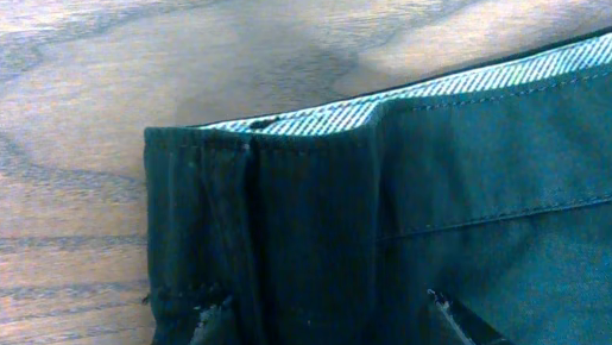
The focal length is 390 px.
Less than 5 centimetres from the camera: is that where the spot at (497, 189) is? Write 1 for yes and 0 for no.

0

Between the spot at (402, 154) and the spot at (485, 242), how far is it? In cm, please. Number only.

3.9

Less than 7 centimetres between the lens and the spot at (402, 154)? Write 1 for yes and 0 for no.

0

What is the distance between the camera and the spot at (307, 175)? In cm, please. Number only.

11.1

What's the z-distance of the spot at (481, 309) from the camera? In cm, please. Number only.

11.8

